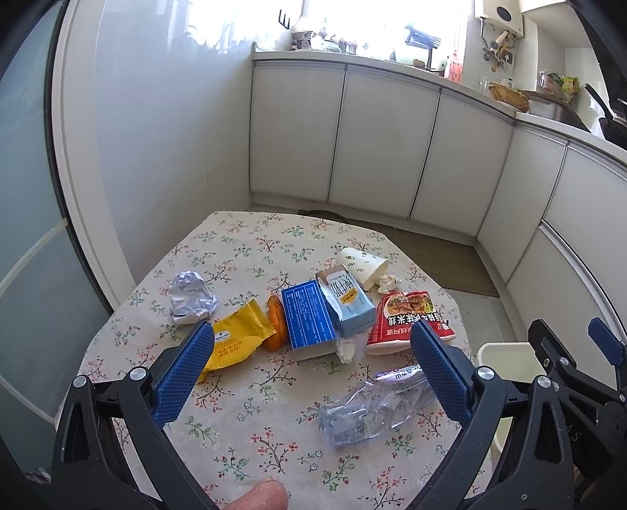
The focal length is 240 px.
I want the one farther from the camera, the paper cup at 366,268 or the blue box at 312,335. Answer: The paper cup is the more distant one.
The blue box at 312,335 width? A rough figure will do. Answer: 0.06 m
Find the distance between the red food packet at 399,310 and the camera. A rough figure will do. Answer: 0.32 m from the camera.
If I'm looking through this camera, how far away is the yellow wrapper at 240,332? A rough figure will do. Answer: Approximately 0.31 m.
